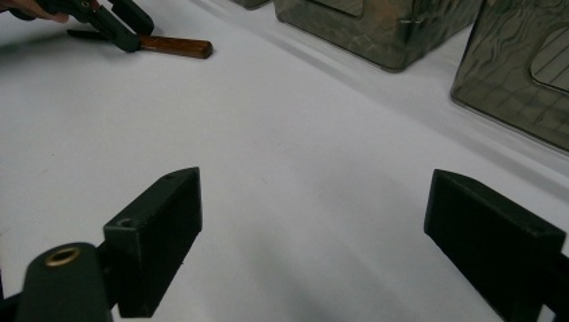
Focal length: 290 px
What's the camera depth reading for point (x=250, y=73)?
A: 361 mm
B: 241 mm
B
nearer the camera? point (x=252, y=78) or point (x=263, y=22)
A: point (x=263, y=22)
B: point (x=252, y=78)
B
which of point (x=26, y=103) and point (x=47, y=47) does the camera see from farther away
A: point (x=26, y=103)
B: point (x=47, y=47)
B
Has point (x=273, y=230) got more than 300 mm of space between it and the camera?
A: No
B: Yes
A
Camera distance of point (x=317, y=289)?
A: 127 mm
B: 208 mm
A
